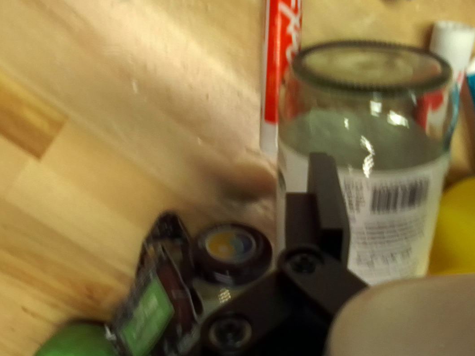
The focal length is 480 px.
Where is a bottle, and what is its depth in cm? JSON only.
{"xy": [364, 111], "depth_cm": 16.9}
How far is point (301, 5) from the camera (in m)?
0.211
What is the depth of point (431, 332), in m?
0.069
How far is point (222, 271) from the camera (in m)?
0.224
